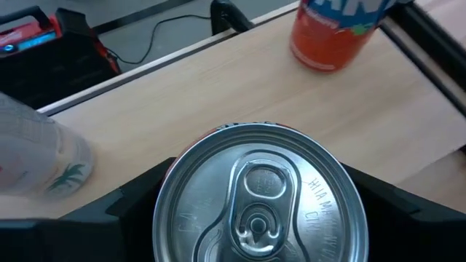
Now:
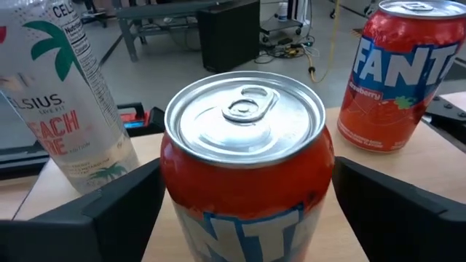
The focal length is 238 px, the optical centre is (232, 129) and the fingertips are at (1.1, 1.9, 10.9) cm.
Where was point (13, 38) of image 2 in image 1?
out of view
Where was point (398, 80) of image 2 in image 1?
[358, 9]
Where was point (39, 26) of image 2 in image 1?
out of view
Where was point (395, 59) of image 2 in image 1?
out of view
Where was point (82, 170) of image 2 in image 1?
[35, 191]
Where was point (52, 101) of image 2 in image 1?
out of view
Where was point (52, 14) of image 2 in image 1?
out of view
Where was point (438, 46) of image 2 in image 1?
out of view
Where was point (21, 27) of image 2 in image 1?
out of view
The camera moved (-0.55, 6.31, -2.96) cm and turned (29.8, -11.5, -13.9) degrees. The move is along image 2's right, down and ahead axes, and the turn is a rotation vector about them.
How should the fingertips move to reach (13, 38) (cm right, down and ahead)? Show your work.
Same point in image 1: out of view, so can't triangulate
Depth ≈ 12.0 cm
Right of the camera ≈ -11.2 cm
Down from the camera ≈ -4.7 cm
Offset = (right, down, depth) - fingertips = (-11.2, -4.7, 12.0) - (1.1, 1.9, 10.9) = (-12.3, -6.6, 1.1) cm
Between the fingers? no
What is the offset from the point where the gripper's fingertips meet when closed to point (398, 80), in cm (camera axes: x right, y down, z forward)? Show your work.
Same point in image 1: (358, 9)
Lens distortion: small
Without the rotation = (358, 9) rotated by (-29.8, 11.5, 13.9) degrees = (425, 175)
Shift in y = 175 - 80 = 95 px
Pixels from centre = 175 - 129 = 46 px
Depth = (focal length * move down - pixels from centre * move ahead) / shift = (238 * 6.31 - 46 * (-2.96)) / 95 = (1501.78 - (-136.16)) / 95 = 1637.94 / 95 = 17.2 cm
Right of the camera ≈ 12.2 cm
Down from the camera ≈ -3.6 cm
Offset = (right, down, depth) - fingertips = (12.2, -3.6, 17.2) - (1.1, 1.9, 10.9) = (11.1, -5.5, 6.3) cm
Between the fingers? no
